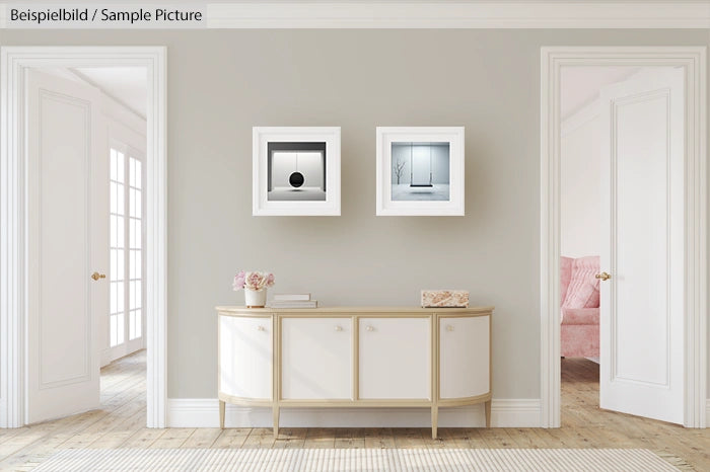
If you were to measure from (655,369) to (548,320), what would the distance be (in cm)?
86

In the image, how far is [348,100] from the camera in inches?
174

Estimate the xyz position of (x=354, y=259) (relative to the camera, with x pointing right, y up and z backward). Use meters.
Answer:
(0.00, -0.15, -4.40)

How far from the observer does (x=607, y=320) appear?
4863mm

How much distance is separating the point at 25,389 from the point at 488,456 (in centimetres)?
287

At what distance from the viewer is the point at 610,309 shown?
4.84 metres

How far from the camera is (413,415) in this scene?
14.2ft

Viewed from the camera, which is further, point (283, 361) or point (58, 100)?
point (58, 100)

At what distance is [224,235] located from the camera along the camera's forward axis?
4414mm

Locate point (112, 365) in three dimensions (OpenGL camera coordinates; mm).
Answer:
(-2376, -1265, -6895)

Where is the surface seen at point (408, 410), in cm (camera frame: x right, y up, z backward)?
(33, -108, -434)

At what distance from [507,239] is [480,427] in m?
1.18

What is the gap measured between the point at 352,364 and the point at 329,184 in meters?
1.08

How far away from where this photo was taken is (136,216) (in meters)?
8.02

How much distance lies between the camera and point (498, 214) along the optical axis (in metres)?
4.42

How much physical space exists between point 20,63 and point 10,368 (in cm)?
191

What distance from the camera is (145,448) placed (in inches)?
154

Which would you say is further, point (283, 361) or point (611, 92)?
point (611, 92)

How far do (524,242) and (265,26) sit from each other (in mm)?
2120

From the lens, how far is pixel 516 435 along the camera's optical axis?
13.7 ft
